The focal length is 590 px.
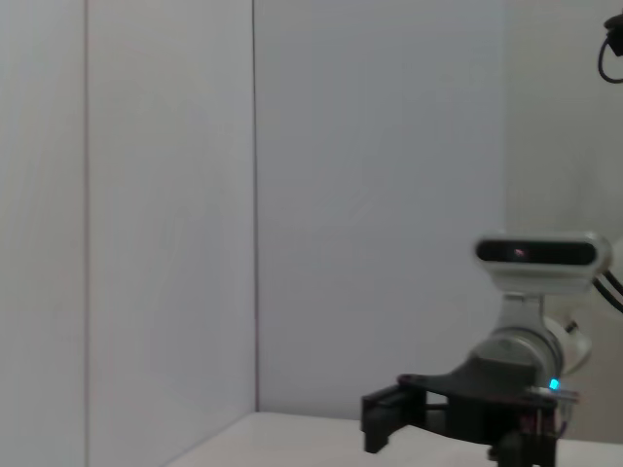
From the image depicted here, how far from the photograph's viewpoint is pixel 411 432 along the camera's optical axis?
834mm

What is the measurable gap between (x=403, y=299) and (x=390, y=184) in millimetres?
173

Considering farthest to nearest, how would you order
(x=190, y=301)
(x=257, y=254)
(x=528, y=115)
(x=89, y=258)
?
(x=528, y=115)
(x=257, y=254)
(x=190, y=301)
(x=89, y=258)

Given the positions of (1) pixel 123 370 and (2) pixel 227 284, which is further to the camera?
(2) pixel 227 284

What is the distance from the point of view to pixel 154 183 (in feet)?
2.203

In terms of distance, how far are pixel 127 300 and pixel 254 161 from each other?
1.180 ft

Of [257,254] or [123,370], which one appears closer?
[123,370]

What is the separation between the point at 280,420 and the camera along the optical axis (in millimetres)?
900

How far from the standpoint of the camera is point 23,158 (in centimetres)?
48.8

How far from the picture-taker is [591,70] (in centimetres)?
143.0

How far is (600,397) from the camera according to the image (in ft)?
4.589

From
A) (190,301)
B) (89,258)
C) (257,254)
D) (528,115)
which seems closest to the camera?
(89,258)

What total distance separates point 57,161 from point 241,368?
1.504ft

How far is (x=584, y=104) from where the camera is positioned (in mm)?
1428

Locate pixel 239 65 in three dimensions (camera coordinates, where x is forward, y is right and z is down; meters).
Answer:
(0.869, -0.095, -0.249)

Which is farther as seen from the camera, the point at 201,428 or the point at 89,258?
the point at 201,428

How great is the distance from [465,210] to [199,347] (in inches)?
16.51

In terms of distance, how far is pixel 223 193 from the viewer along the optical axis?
0.826 metres

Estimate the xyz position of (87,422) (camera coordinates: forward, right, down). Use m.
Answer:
(0.583, -0.212, 0.182)

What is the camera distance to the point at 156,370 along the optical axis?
68.5 centimetres

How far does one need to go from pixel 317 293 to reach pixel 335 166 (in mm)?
198

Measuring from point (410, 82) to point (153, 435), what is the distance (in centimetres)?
58.9

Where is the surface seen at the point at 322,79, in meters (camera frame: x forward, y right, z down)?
(0.899, 0.027, -0.238)
